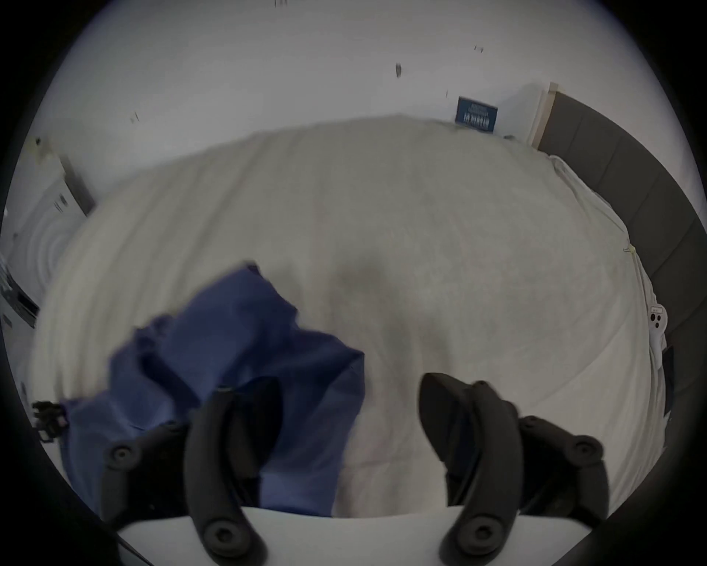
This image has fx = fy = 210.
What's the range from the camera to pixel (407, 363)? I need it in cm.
13.5 centimeters

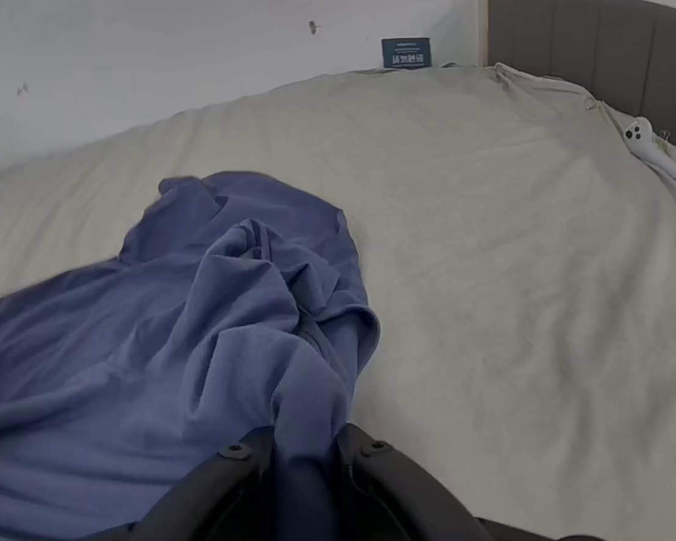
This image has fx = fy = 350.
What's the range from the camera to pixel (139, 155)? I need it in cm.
59.9 centimeters

